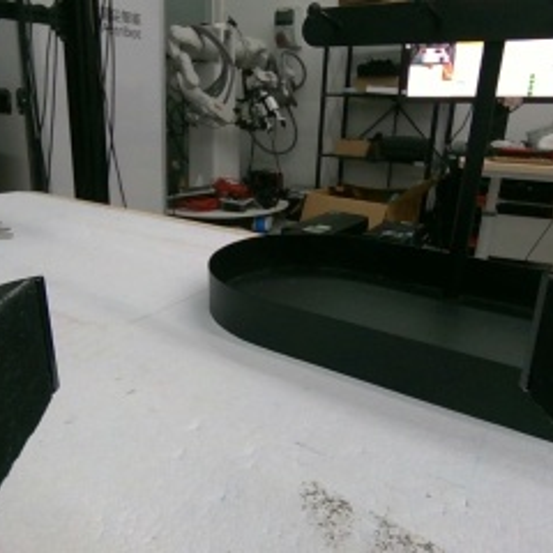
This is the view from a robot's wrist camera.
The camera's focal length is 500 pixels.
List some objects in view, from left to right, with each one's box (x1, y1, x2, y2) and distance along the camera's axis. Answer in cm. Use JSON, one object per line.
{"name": "white desk", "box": [168, 200, 288, 233], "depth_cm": 295.7}
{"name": "cardboard box", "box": [300, 189, 387, 228], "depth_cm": 263.0}
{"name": "black metal shelf", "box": [316, 46, 456, 189], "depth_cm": 298.6}
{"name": "cardboard box", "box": [334, 138, 371, 159], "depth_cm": 297.2}
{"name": "cardboard box", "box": [353, 76, 401, 94], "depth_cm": 306.4}
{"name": "computer monitor", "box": [406, 41, 482, 99], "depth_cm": 154.2}

